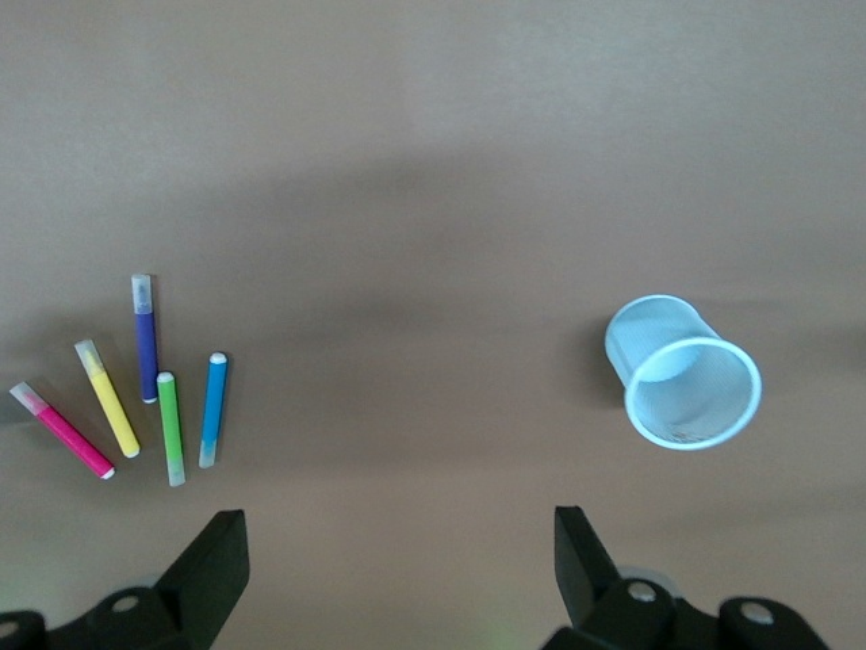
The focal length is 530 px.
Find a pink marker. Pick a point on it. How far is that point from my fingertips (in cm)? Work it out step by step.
Where the fingertips would meet: at (401, 517), depth ≈ 16.4 cm
Pink marker: at (88, 454), depth ≈ 55.5 cm
Forward = object depth - fingertip depth = 55.5 - 16.4 = 39.1 cm
Right of the fingertips ≈ -36.1 cm
Down from the fingertips ≈ 7.6 cm
Total distance = sqrt(forward^2 + right^2 + down^2) = sqrt(39.1^2 + (-36.1)^2 + 7.6^2) = 53.8 cm
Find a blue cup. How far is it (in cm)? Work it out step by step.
Position in the image: (693, 386)
Edge pixels: (611, 321), (737, 431)
Size in pixels = sqrt((737 - 611)^2 + (431 - 321)^2) = 167 px
Actual size ≈ 12.6 cm
Depth = focal length * actual size / size in pixels = 530 * 12.6 / 167 = 40.0 cm
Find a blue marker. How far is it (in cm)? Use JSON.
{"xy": [218, 369], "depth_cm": 49.7}
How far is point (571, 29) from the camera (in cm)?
37.5
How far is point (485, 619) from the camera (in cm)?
59.4
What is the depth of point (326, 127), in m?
0.419
